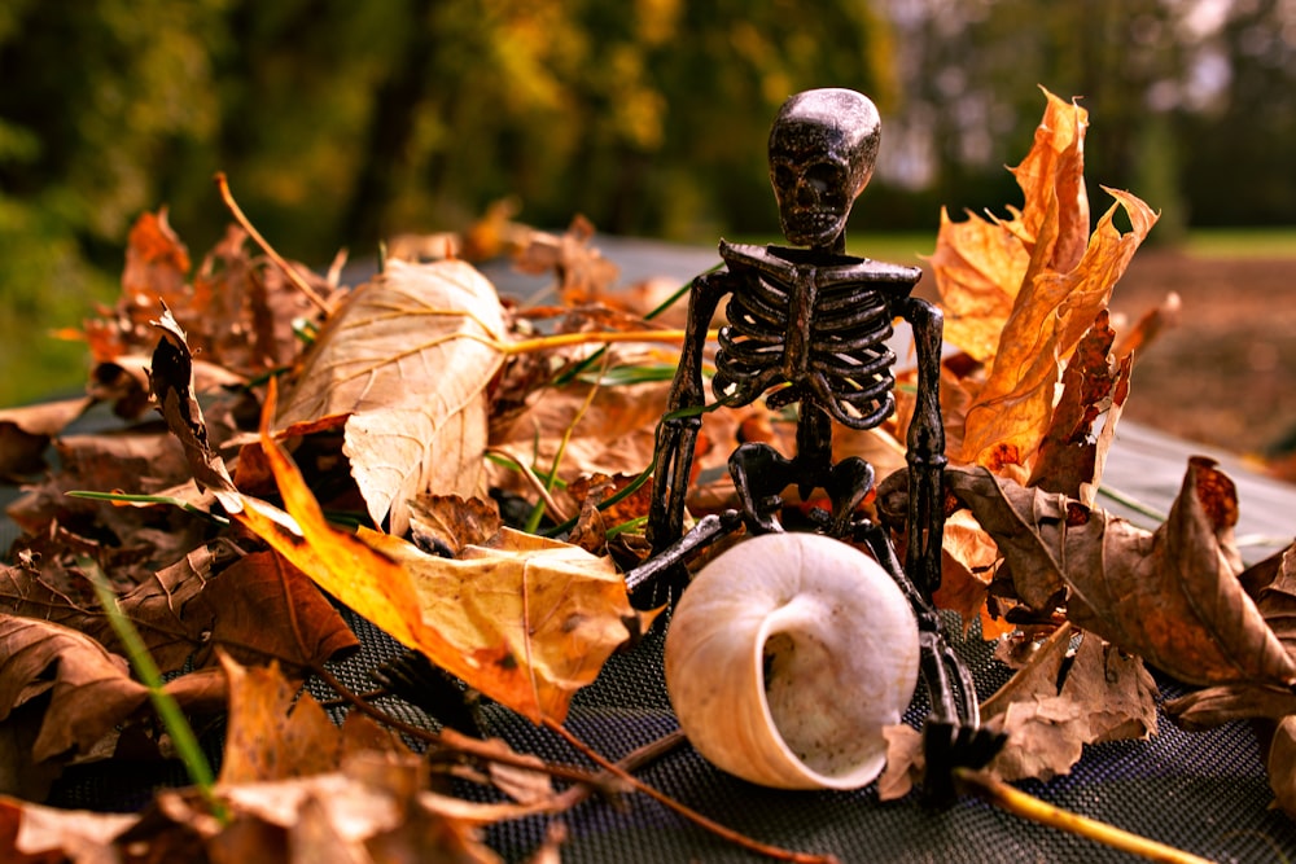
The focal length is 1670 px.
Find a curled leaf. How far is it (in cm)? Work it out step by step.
Pixel: (464, 601)
Opposite edges: (239, 512), (608, 656)
Span in the image = √((608 − 239)² + (656 − 512)²) = 396 px
Actual span ≈ 6.2 cm
Distance = focal length × actual span / span in the image = 1670 × 6.2 / 396 = 26.1 cm
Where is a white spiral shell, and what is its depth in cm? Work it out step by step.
Pixel: (793, 661)
Opposite edges: (770, 534), (814, 788)
Span in the image = √((814 − 770)² + (788 − 534)²) = 258 px
Actual span ≈ 3.8 cm
Distance = focal length × actual span / span in the image = 1670 × 3.8 / 258 = 24.6 cm
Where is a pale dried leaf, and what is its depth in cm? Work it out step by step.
Pixel: (408, 382)
Opposite edges: (377, 522), (432, 263)
Span in the image = √((432 − 377)² + (522 − 263)²) = 265 px
Actual span ≈ 5.2 cm
Distance = focal length × actual span / span in the image = 1670 × 5.2 / 265 = 32.8 cm
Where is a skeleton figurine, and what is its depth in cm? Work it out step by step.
Pixel: (830, 380)
Opposite edges: (783, 105), (928, 789)
Span in the image = √((928 − 783)² + (789 − 105)²) = 699 px
Actual span ≈ 11.6 cm
Distance = focal length × actual span / span in the image = 1670 × 11.6 / 699 = 27.7 cm
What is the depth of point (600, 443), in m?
0.372
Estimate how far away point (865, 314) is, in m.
0.274
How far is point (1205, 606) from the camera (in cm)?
25.5
